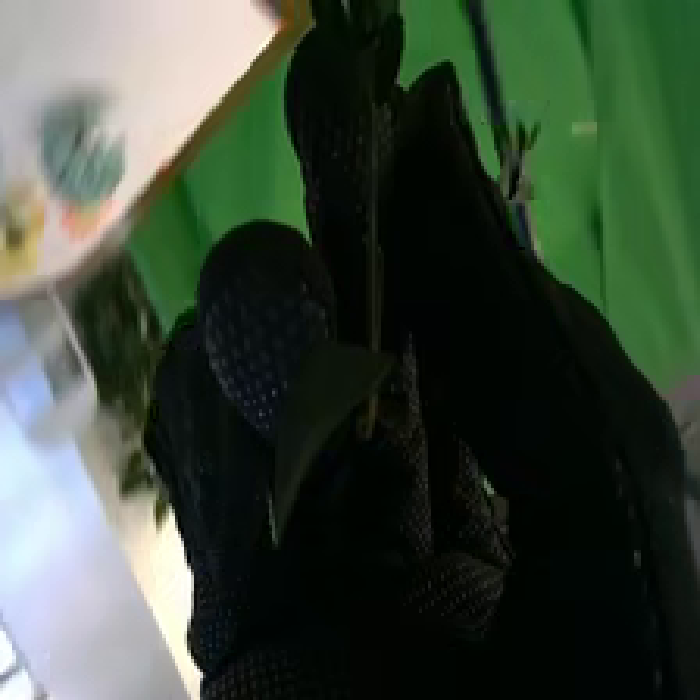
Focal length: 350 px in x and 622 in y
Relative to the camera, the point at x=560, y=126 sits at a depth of 118 cm.
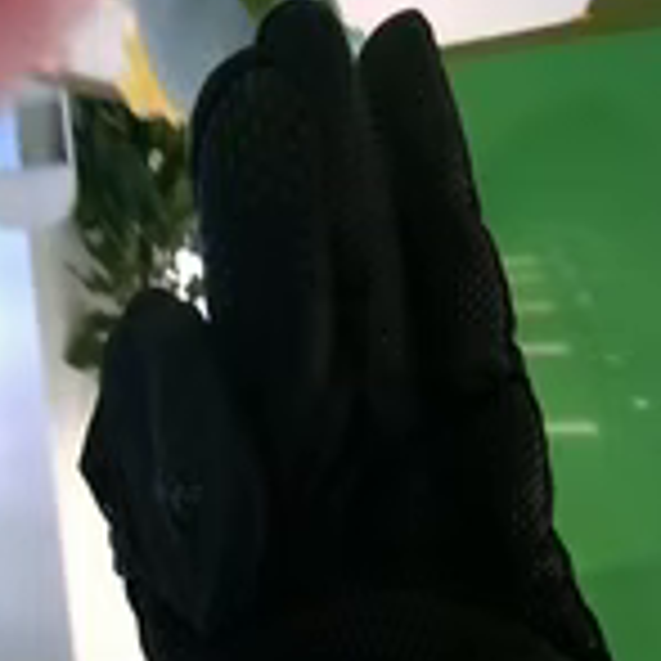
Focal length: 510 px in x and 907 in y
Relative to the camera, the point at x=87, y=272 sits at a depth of 283 cm.
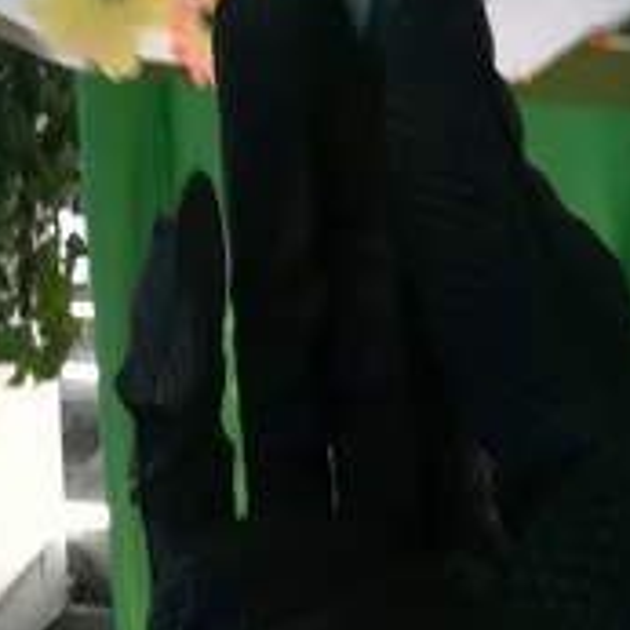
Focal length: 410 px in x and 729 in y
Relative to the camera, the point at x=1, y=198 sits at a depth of 235 cm.
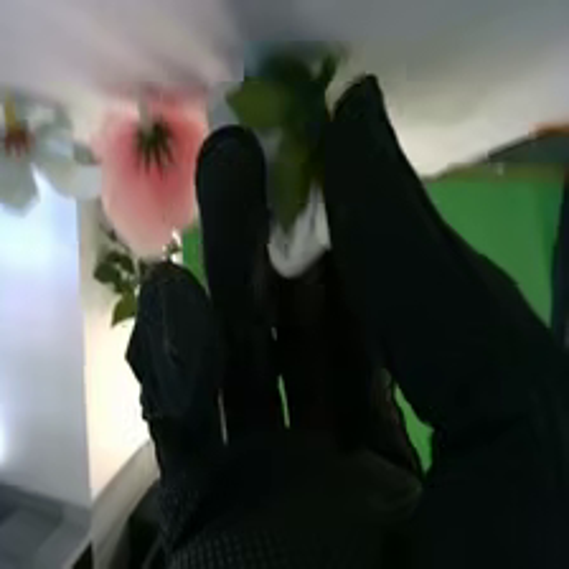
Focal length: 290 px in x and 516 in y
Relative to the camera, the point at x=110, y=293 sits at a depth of 273 cm.
